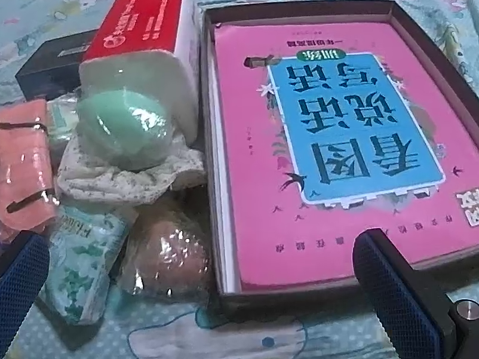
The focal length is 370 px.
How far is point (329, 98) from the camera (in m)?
0.303
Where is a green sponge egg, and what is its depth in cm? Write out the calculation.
Position in the image: (122, 131)
Edges: (124, 89), (124, 169)
Size in the image = 169 - 89 = 80 px
Physical size ~ 4.9 cm
Distance = focal length * physical size / size in the image = 370 * 4.9 / 80 = 22.7 cm
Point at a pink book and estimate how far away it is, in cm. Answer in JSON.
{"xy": [355, 137], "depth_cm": 27.0}
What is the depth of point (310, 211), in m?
0.228
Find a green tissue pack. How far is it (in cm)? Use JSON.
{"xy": [80, 262], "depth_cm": 17.8}
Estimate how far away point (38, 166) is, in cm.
20.1
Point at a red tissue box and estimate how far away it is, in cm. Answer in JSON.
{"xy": [146, 23], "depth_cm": 27.3}
